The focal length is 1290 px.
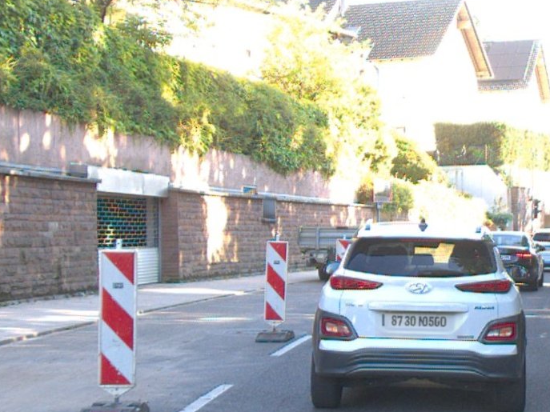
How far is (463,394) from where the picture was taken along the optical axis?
10380 millimetres

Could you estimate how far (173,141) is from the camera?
3503cm

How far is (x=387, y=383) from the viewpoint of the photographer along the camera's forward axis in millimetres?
10052

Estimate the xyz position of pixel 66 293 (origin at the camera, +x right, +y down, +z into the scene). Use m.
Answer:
(-4.14, 1.67, 26.49)

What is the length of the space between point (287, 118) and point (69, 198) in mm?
19367

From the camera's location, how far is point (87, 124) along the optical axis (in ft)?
95.6

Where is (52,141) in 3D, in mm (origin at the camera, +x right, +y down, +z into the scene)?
(-4563, -1278, 27514)

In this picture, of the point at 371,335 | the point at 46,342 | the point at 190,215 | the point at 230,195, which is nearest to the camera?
the point at 371,335

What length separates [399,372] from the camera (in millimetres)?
10044

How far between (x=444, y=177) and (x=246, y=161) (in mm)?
34921

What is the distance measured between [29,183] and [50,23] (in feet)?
16.0

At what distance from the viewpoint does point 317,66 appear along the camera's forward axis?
5111 cm

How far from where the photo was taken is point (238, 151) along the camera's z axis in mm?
40635

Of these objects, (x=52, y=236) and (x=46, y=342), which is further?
(x=52, y=236)

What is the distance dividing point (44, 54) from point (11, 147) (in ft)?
9.39

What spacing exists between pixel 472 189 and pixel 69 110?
50361mm

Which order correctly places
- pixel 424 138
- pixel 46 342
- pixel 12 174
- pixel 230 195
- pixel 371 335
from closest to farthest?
1. pixel 371 335
2. pixel 46 342
3. pixel 12 174
4. pixel 230 195
5. pixel 424 138

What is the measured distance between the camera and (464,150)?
77.5 meters

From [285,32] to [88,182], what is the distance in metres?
25.1

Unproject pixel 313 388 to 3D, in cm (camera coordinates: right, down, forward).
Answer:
(37, 170, 1261)

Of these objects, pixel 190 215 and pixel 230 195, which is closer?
pixel 190 215

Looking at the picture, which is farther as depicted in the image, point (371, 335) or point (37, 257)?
point (37, 257)

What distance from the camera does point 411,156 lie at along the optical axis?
2973 inches
